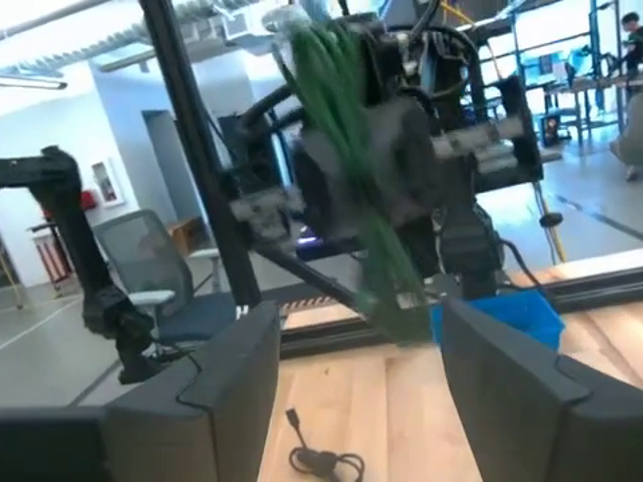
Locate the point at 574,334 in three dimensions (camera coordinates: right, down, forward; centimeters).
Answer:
(34.3, 12.7, 58.5)

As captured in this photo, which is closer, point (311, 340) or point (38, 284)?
point (311, 340)

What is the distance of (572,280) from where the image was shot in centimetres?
69.4

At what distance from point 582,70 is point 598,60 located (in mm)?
158

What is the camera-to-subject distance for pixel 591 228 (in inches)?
125.92

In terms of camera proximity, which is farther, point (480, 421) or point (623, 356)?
point (623, 356)

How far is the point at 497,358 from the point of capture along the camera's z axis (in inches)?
3.09

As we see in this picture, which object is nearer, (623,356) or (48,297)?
(623,356)

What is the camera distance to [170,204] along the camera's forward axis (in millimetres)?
5539

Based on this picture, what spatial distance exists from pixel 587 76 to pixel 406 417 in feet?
16.970

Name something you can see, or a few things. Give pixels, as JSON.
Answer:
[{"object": "green cable", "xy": [346, 122]}]

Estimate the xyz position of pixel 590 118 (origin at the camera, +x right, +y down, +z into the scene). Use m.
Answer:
(2.877, -1.312, 4.623)

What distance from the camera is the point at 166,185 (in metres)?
5.484

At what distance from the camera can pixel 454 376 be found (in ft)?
0.314

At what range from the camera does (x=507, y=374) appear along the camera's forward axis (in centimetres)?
7.5

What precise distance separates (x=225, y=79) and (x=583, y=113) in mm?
3970

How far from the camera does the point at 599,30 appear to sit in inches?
170.76

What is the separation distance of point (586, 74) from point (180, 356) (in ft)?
16.981
